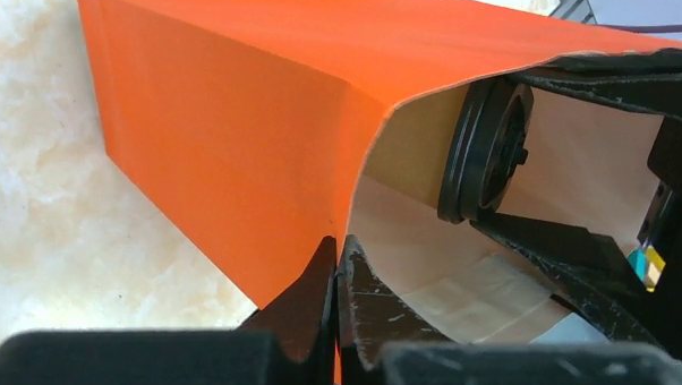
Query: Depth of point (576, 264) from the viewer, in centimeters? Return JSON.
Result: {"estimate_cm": 23.2}
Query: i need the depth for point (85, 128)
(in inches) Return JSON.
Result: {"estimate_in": 12.8}
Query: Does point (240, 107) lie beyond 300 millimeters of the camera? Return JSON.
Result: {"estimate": false}
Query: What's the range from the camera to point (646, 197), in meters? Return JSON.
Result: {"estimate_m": 0.253}
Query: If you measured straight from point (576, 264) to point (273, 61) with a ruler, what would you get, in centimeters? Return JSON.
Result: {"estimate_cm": 17.4}
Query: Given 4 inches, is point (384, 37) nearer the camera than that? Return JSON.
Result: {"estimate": false}
